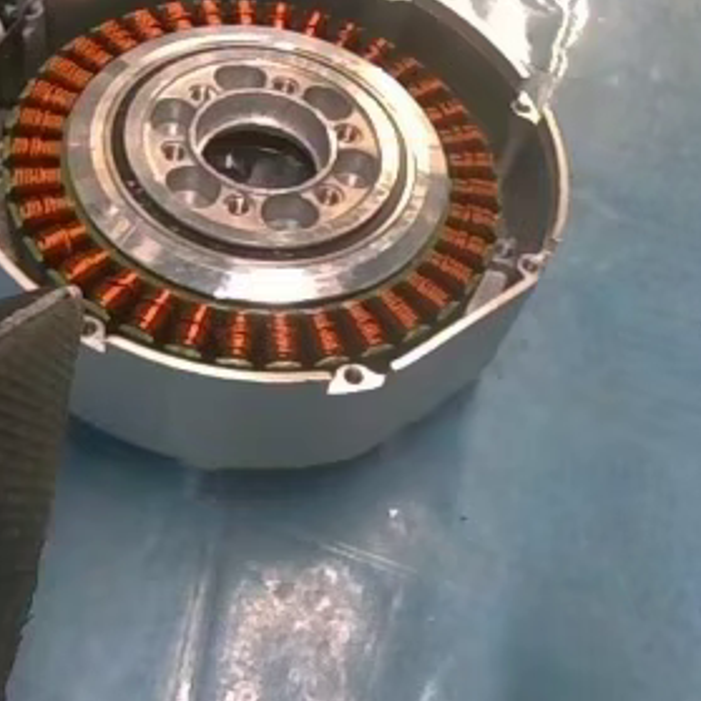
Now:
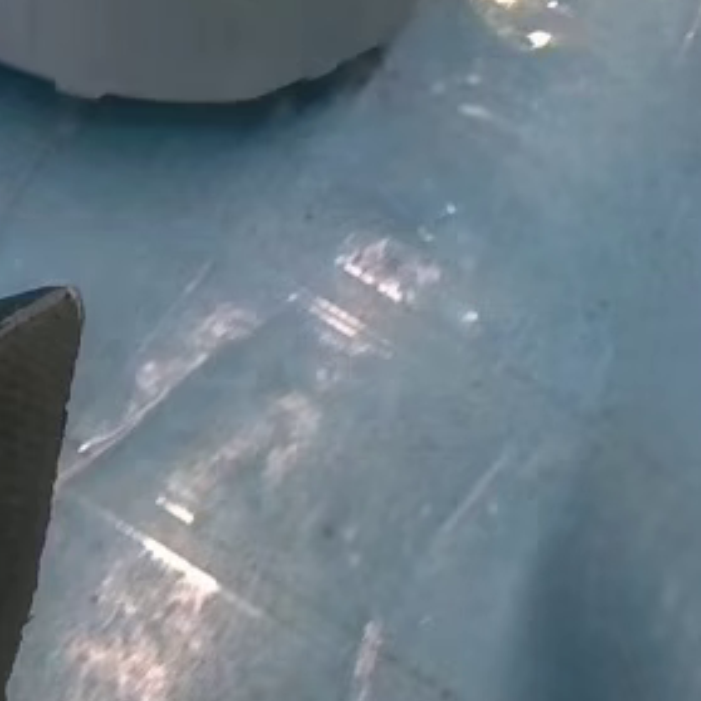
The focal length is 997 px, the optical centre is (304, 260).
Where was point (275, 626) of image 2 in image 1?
out of view
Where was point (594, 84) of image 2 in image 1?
[663, 283]
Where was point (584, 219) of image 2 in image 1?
[690, 434]
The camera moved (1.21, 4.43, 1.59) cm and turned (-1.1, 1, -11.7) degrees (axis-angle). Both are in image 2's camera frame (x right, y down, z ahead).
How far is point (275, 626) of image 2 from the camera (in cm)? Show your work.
Match in image 1: out of view, so can't triangulate
Depth by eye ≈ 10.4 cm
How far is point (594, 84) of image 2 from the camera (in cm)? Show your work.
Match in image 1: (663, 283)
Lens distortion: small
Without the rotation = (663, 283) rotated by (1.1, -1, 11.7) degrees = (633, 334)
Disparity in y = 334 - 84 = 250 px
Pixels from centre = 334 - 260 = 74 px
Depth = (focal length · move down - pixels from centre · move ahead) / disparity = (997 · 4.43 - 74 · 1.59) / 250 = (4416.71 - 117.66) / 250 = 4299.05 / 250 = 17.2 cm
